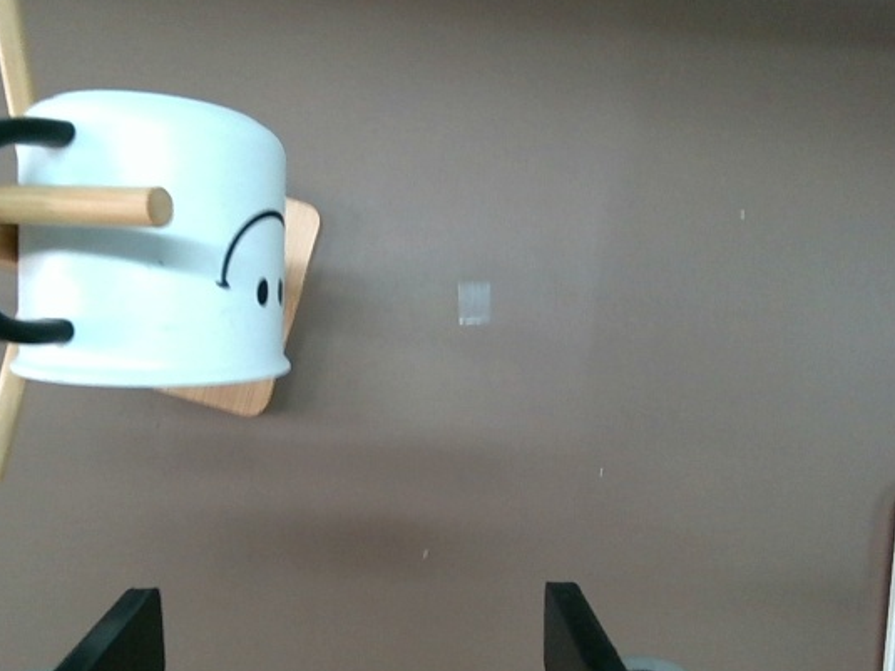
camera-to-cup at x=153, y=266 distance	20 centimeters
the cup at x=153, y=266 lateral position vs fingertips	6 centimeters to the left
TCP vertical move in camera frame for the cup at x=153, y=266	up
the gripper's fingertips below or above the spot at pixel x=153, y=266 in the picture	below
